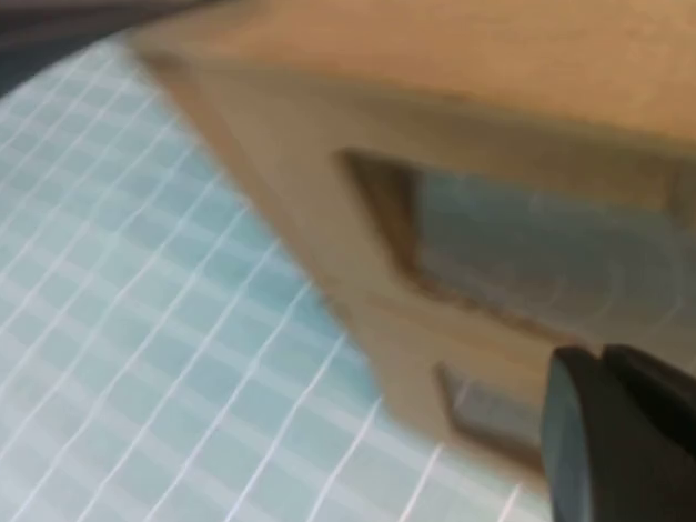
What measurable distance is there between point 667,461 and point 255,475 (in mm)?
376

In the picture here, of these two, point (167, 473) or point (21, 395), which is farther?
point (21, 395)

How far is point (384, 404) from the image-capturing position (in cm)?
40.8

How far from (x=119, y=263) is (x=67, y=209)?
10.7cm

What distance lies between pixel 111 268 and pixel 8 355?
105 mm

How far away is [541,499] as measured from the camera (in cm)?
35.0

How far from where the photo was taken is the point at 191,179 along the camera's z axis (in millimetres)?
587

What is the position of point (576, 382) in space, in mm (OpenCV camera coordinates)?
(31, 17, 93)

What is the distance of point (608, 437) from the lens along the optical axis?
69 millimetres

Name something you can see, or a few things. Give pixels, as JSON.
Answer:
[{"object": "shoe box", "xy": [302, 184]}]

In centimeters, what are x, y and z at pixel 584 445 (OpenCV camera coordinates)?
(2.4, 1.8, 6.8)

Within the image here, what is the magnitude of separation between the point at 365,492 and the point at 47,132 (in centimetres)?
53.0

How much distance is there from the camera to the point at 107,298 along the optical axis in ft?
1.758

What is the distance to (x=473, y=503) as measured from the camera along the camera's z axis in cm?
36.1

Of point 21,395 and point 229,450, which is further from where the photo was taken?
point 21,395

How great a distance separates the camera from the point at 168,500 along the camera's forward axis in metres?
0.419

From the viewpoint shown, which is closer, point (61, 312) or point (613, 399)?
point (613, 399)

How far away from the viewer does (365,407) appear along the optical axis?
1.351ft
